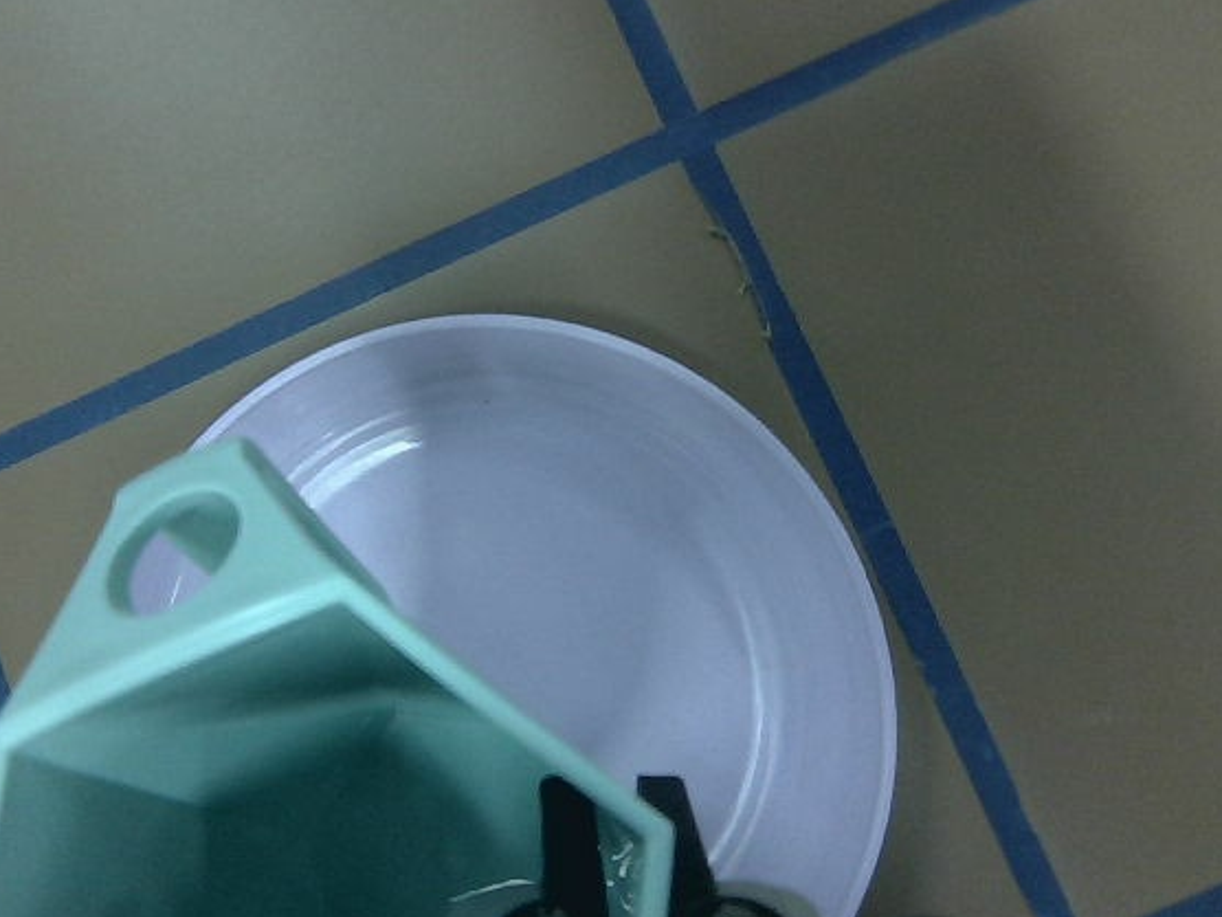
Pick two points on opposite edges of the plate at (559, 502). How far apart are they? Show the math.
True size ≈ 16.6 cm
Edges: (361, 335), (892, 776)
Size in the image = √((892 - 361)² + (776 - 335)²) = 690 px
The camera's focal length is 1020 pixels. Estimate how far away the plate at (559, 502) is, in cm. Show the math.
Distance from the camera = focal length × true size / size in the image = 1020 × 16.6 / 690 = 24.5 cm
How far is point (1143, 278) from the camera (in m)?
0.27
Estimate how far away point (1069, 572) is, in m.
0.26
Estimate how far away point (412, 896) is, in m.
0.20
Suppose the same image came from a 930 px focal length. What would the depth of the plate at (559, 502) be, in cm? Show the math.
Distance from the camera = focal length × true size / size in the image = 930 × 16.6 / 690 = 22.4 cm
